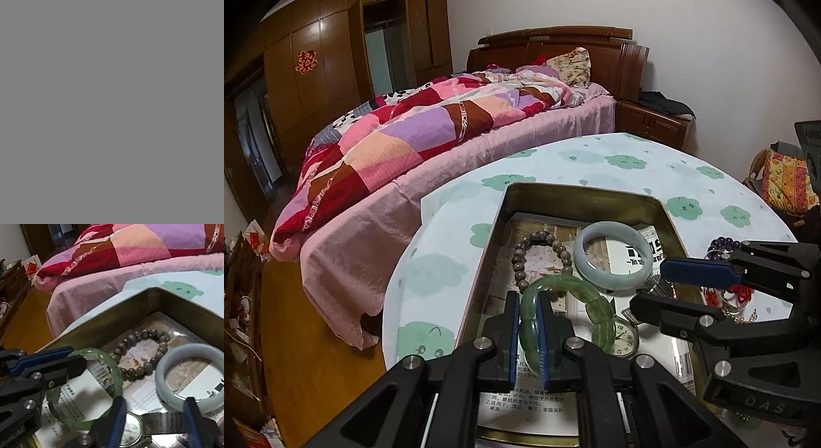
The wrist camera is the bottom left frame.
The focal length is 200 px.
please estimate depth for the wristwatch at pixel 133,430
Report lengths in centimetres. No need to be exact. It's about 14 centimetres away.
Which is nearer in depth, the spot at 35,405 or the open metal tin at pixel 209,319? Going with the spot at 35,405.
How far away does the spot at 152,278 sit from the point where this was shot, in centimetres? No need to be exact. It's 31 centimetres away.
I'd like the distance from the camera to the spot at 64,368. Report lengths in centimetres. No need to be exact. Maybe 14 centimetres.
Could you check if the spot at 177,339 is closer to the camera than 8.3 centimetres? no
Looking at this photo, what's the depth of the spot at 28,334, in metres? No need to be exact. 1.48 metres or so.
